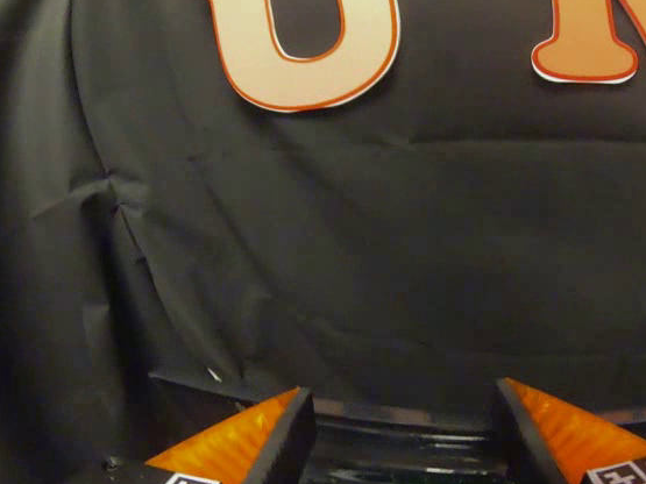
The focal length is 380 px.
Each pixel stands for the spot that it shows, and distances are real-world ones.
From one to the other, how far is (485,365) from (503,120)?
424 millimetres

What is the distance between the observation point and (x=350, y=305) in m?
0.574

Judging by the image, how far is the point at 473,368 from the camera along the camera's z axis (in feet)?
1.761

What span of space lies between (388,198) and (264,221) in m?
0.205

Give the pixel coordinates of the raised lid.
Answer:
(412, 415)

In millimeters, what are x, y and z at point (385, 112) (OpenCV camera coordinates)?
(65, -165, 389)

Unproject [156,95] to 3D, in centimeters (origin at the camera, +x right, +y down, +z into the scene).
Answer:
(-28.0, -25.7, 51.3)

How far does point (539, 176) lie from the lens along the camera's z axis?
1.138 feet

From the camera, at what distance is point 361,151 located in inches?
16.94

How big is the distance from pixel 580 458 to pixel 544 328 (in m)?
0.447

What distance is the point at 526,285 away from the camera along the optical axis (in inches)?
16.64

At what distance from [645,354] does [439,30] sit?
1.904 feet

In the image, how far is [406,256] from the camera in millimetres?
480

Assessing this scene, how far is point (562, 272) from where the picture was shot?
390mm

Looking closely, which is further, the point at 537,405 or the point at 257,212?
the point at 257,212

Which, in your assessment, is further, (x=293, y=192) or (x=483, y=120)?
(x=293, y=192)

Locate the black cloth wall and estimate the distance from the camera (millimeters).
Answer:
(459, 249), 440 millimeters

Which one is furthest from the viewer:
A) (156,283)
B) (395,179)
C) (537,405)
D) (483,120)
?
(156,283)

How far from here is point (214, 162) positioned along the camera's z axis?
21.51 inches
